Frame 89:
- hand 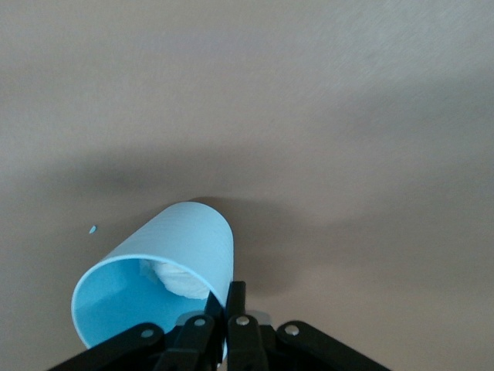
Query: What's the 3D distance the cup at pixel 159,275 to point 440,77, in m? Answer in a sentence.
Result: It comes to 0.219 metres.
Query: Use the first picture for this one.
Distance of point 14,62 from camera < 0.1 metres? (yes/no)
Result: no
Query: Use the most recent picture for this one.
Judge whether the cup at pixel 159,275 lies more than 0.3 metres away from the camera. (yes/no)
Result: no
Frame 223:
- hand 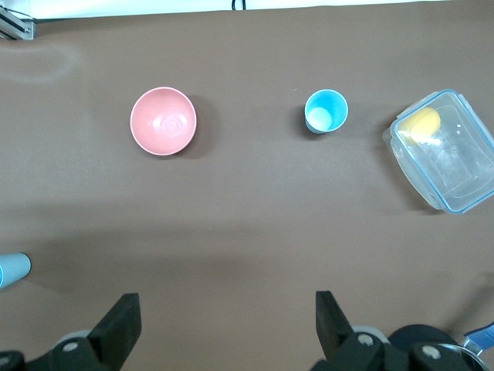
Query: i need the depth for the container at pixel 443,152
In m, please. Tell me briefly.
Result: Looks like 0.532 metres.
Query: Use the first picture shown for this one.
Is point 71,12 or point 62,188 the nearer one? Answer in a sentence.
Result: Point 71,12 is nearer.
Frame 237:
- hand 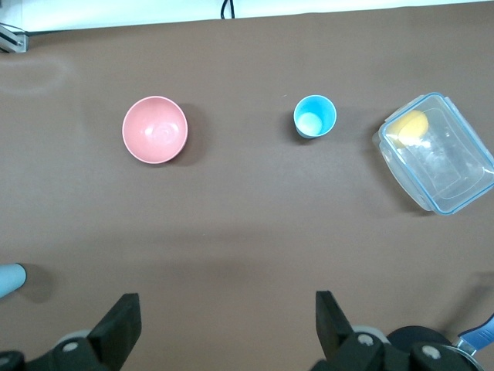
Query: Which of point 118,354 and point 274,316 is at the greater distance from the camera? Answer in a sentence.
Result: Point 274,316 is more distant.
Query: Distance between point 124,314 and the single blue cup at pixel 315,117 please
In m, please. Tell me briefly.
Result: 0.556 metres
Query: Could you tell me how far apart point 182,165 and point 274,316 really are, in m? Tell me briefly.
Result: Roughly 0.373 metres.
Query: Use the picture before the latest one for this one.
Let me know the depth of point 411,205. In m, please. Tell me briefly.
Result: Estimated at 0.599 metres.
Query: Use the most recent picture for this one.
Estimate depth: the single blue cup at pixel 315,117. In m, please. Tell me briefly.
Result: 0.613 metres from the camera.
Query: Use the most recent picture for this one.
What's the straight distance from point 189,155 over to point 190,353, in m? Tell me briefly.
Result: 0.423 metres
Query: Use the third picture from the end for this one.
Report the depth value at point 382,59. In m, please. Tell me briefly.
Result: Somewhere near 0.182 metres.
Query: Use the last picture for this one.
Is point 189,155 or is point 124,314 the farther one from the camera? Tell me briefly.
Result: Point 189,155.
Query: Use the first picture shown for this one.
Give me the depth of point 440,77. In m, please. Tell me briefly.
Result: Roughly 0.182 metres.
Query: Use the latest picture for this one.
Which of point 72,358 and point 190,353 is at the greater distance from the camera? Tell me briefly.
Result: Farther: point 190,353
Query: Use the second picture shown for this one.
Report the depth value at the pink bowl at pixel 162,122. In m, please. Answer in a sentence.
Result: I'd say 0.623 metres.
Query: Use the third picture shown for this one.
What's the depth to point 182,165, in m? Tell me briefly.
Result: Roughly 0.641 metres from the viewpoint.
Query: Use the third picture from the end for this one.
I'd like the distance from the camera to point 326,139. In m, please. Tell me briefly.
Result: About 0.197 metres from the camera.
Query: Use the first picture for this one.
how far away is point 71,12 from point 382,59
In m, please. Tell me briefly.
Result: About 0.197 metres, straight-line.
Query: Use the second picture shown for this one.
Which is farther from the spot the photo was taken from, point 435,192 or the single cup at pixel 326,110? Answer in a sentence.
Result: The single cup at pixel 326,110 is the farther one.
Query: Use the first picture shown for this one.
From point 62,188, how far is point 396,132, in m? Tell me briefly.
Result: Around 0.239 metres, point to point.
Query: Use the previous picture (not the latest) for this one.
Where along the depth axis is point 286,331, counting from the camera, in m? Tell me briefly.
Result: Roughly 0.620 metres.
